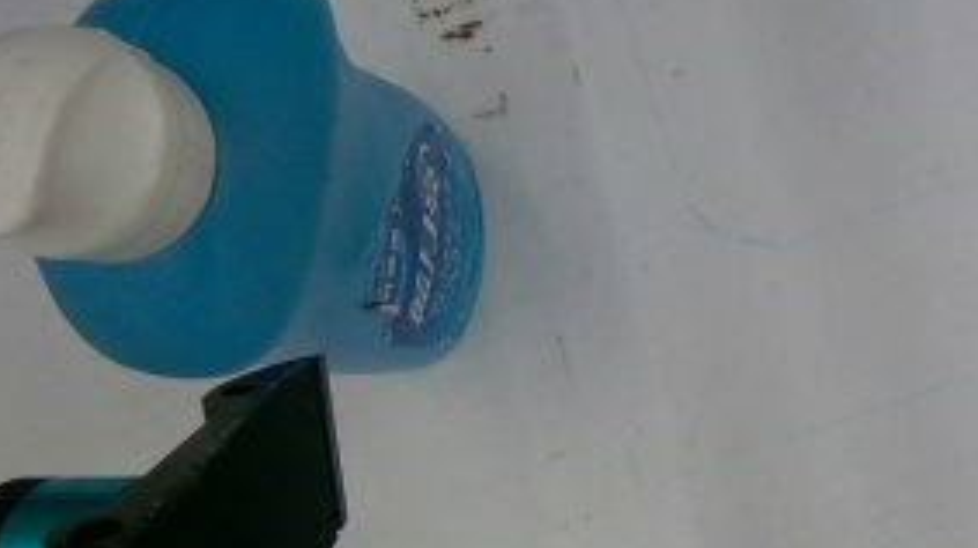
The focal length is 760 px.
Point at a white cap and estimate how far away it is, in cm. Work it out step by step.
Position in the image: (67, 143)
Endpoints: (69, 26), (69, 258)
Apparent size = 258 - 26 = 232 px
Physical size: about 3.1 cm
Distance = focal length * physical size / apparent size = 760 * 3.1 / 232 = 10.2 cm
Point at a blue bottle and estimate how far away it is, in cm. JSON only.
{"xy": [324, 258], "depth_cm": 14.3}
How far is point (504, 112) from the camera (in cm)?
29.0
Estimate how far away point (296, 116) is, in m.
0.13
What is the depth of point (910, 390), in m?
0.29
